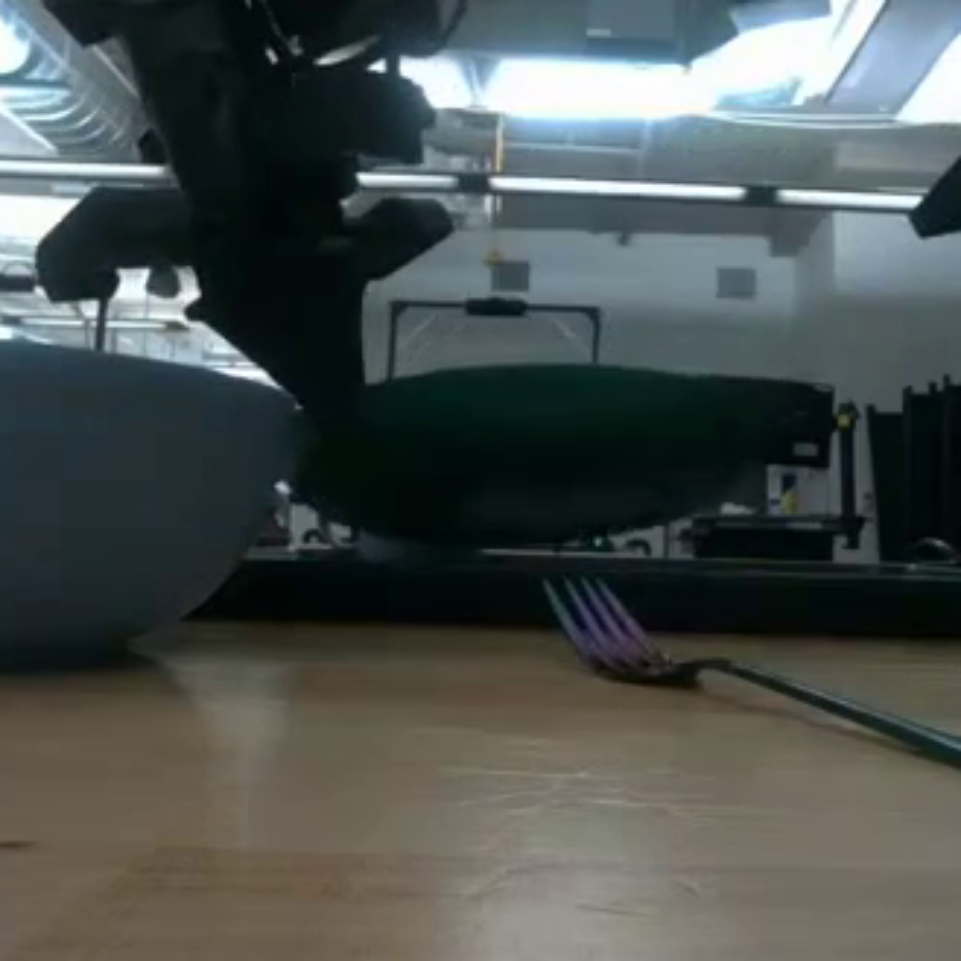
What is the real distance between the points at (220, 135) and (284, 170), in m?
0.03
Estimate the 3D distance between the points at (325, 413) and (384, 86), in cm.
13.2
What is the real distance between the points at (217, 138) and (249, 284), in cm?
5.9
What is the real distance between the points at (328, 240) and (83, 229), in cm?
11.3
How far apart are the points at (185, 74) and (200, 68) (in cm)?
0.6
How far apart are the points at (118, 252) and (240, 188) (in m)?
0.07
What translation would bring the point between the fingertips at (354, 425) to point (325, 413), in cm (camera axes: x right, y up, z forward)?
-1.2, 0.5, -0.2
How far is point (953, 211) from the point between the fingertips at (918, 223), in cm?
2.0
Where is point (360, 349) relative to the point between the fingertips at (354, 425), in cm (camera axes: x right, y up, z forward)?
0.2, 3.2, 0.3
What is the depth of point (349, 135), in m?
0.34
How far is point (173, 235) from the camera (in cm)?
32.3
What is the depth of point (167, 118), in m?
0.38
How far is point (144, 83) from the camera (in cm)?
38.1
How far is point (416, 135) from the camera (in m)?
0.37
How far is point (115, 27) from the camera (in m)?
0.39
